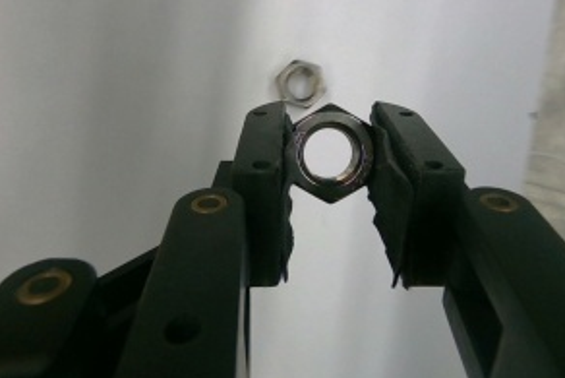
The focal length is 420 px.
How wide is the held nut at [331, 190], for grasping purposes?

0.8 in

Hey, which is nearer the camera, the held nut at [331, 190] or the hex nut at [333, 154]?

The held nut

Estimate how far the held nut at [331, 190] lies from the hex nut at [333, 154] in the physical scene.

4.3 in

